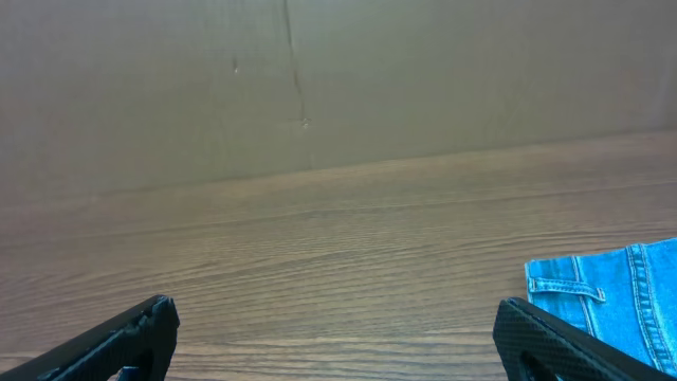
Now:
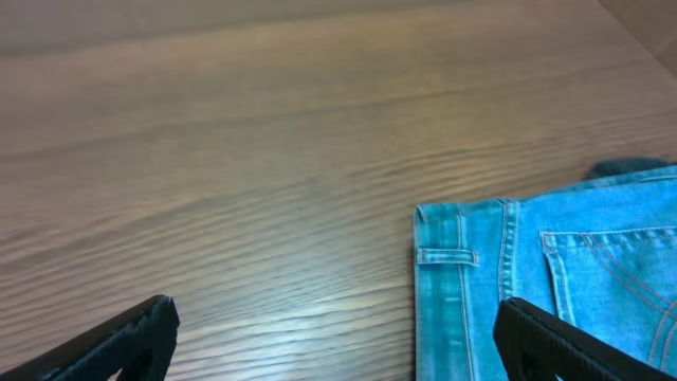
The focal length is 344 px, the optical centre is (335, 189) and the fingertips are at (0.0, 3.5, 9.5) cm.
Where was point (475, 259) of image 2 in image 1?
[601, 294]
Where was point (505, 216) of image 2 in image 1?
[630, 255]
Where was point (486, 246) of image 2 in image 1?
[612, 285]
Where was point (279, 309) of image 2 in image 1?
[388, 334]
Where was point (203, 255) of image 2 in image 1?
[328, 288]
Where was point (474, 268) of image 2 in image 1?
[601, 303]
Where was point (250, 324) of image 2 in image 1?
[359, 341]
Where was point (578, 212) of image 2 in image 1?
out of view
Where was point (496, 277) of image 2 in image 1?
[635, 316]
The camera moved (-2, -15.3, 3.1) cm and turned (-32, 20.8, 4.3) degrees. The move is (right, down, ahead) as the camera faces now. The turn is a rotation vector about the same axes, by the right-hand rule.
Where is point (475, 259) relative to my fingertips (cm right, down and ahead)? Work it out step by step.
Same point in image 1: (601, 294)
Lens distortion: small
Without the rotation = (601, 294) rotated by (32, -20.8, -4.3) degrees = (438, 81)
Disparity in y = 81 − 259 = -178 px
Pixels from centre = 81 − 189 = -108 px
Depth = (focal length × move down − pixels from centre × move ahead) / disparity = (344 × (-15.3) − (-108) × 3.1) / (-178) = (-5263.2 − (-334.8)) / (-178) = -4928.4 / (-178) = 27.7 cm
Right of the camera = (x − centre x) × depth / focal length = (475 − 335) × 27.7 / 344 = 11.3 cm
Down from the camera = (y − centre y) × depth / focal length = (259 − 189) × 27.7 / 344 = 5.6 cm
From the fingertips = (right, down, depth) − fingertips = (11.3, 5.6, 27.7) − (0.0, 3.5, 9.5) = (11.3, 2.1, 18.2) cm
Would the fingertips close on that exact spot? no
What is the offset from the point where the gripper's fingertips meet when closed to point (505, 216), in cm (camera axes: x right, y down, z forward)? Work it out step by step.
Same point in image 1: (630, 255)
Lens distortion: small
Without the rotation = (630, 255) rotated by (32, -20.8, -4.3) degrees = (465, 45)
Disparity in y = 45 − 216 = -171 px
Pixels from centre = 45 − 189 = -144 px
Depth = (focal length × move down − pixels from centre × move ahead) / disparity = (344 × (-15.3) − (-144) × 3.1) / (-171) = (-5263.2 − (-446.4)) / (-171) = -4816.8 / (-171) = 28.2 cm
Right of the camera = (x − centre x) × depth / focal length = (505 − 335) × 28.2 / 344 = 13.9 cm
Down from the camera = (y − centre y) × depth / focal length = (216 − 189) × 28.2 / 344 = 2.2 cm
From the fingertips = (right, down, depth) − fingertips = (13.9, 2.2, 28.2) − (0.0, 3.5, 9.5) = (13.9, -1.3, 18.7) cm
Would the fingertips close on that exact spot? no
